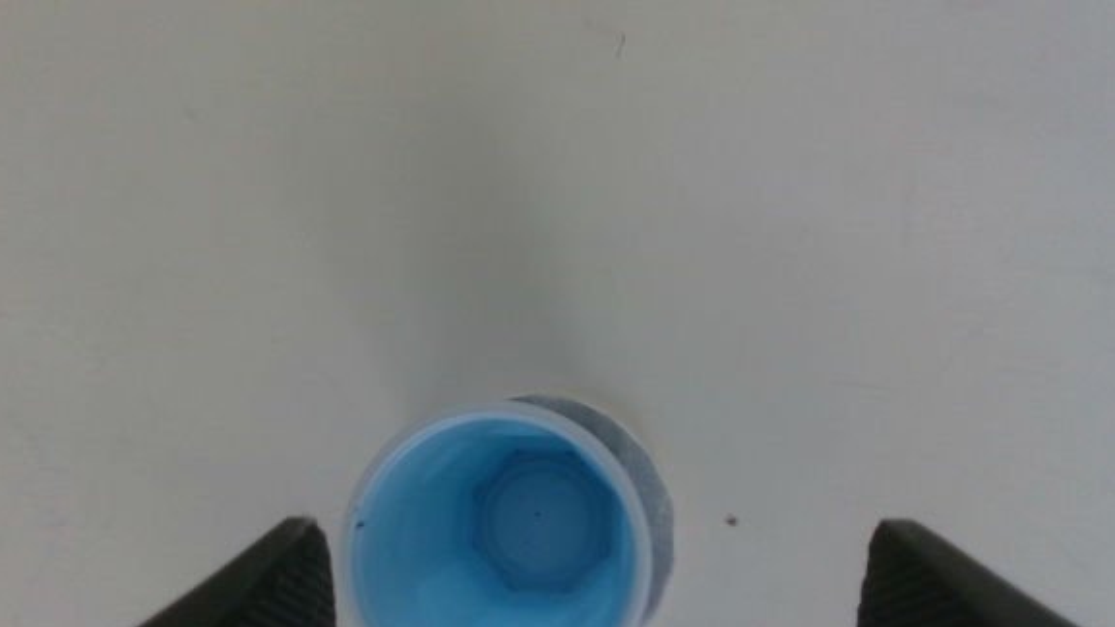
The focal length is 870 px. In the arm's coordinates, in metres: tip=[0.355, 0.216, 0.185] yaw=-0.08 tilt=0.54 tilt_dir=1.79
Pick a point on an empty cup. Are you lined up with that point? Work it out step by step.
Empty cup: at (506, 552)
Spot straight below the gripper: (661, 526)
Offset right in the picture ≈ -0.048 m
Offset up in the picture ≈ -0.009 m
Picture right, in the arm's axes = (cos(yaw), sin(yaw)) = (cos(-0.08), sin(-0.08)) = (0.997, -0.080)
Picture up, in the arm's axes = (-sin(yaw), cos(yaw)) = (0.080, 0.997)
Move = offset right · picture right + offset up · picture up = -0.048 · (0.997, -0.080) + (-0.009) · (0.080, 0.997) = (-0.049, -0.005) m
Target = tip + move = (0.355, 0.216) + (-0.049, -0.005) = (0.306, 0.211) m
Length of the move = √((-0.049)² + (-0.005)²) = 0.049 m
Lined up (within 0.02 m)? 0.049 ≥ 0.02, so no
